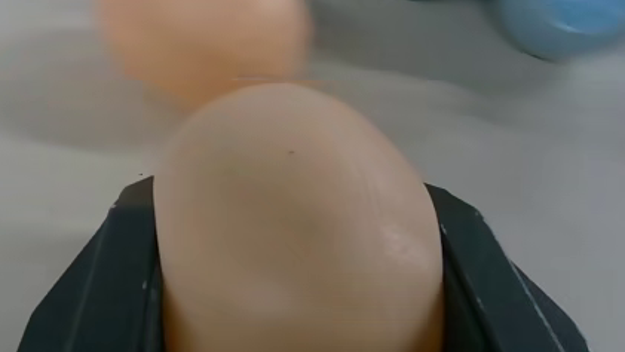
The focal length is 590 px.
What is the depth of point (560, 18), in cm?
15.3
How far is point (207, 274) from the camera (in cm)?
6.7
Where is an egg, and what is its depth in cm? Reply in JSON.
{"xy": [299, 226], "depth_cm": 6.7}
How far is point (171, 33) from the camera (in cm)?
11.4
